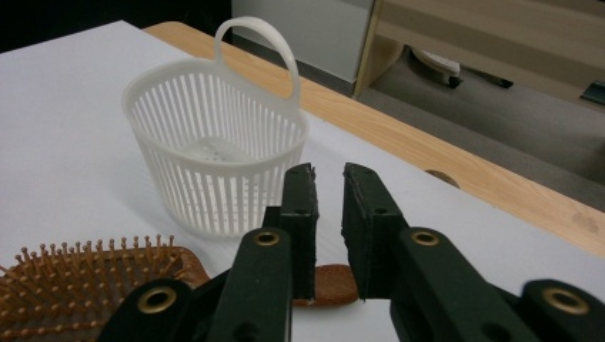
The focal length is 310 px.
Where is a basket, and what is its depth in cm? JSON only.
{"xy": [221, 133], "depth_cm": 31.6}
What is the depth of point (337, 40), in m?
1.414
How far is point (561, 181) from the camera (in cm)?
123.2
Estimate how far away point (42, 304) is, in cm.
18.9
